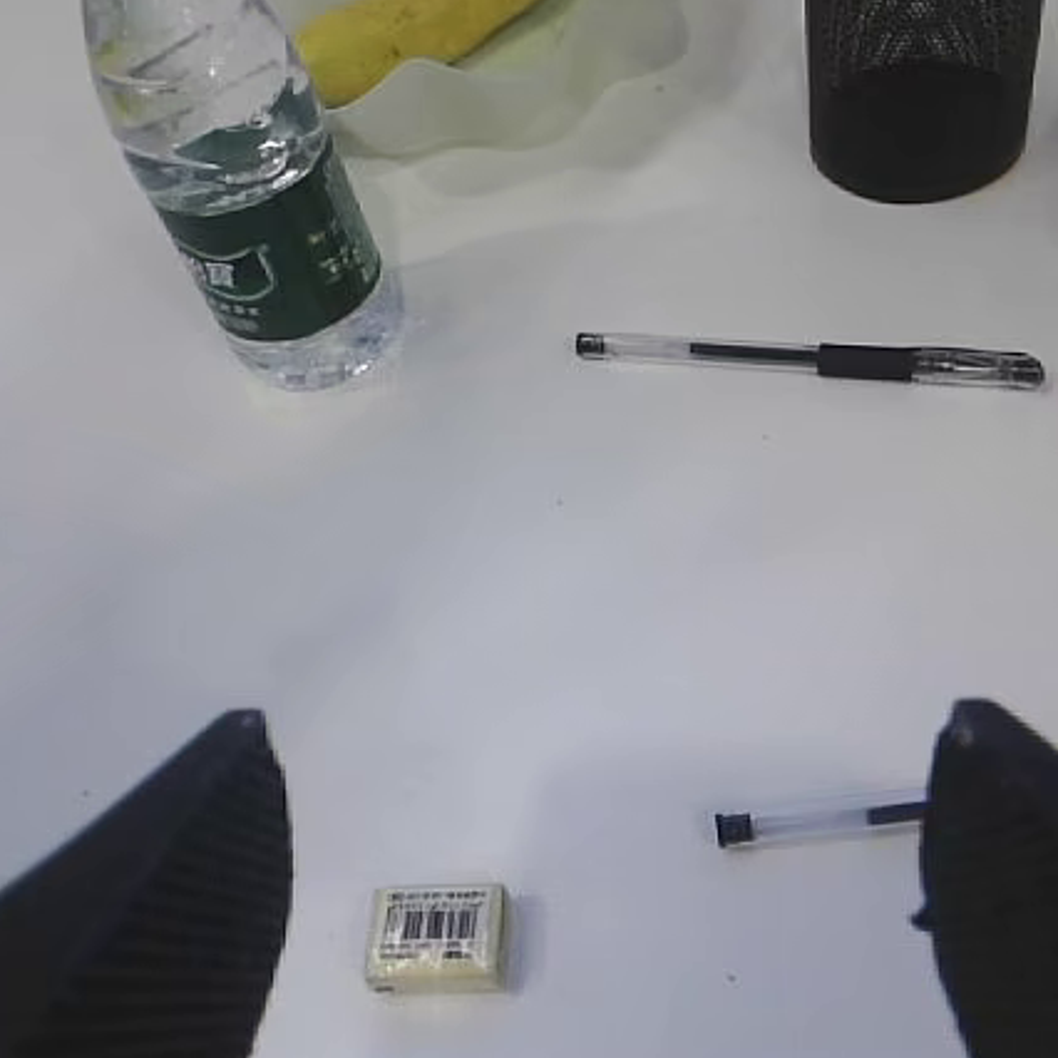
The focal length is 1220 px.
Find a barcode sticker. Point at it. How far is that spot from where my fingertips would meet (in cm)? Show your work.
Where the fingertips would meet: at (596, 738), depth ~ 12.1 cm
Barcode sticker: at (435, 937), depth ~ 28.7 cm
Ahead = object depth - fingertip depth = 28.7 - 12.1 = 16.6 cm
Right of the fingertips ~ -3.9 cm
Down from the fingertips ~ 8.1 cm
Total distance = sqrt(ahead**2 + right**2 + down**2) = sqrt(16.6**2 + (-3.9)**2 + 8.1**2) = 18.9 cm
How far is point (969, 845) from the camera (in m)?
0.10
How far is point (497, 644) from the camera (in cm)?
35.1
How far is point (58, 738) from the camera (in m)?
0.35
